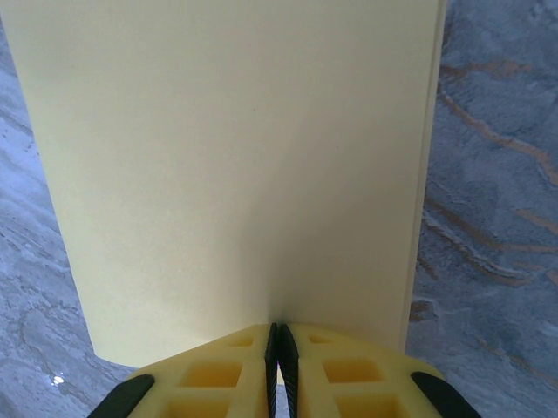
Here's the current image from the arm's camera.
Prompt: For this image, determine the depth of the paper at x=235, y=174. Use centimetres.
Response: ~7.9 cm

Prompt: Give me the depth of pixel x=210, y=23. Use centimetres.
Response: ~6.8 cm

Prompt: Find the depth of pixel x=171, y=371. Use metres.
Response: ~0.066 m

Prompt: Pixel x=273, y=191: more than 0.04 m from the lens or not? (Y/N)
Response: Y

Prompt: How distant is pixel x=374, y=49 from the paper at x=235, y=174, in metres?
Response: ~0.039 m

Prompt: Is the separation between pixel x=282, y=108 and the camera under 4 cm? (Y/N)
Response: N

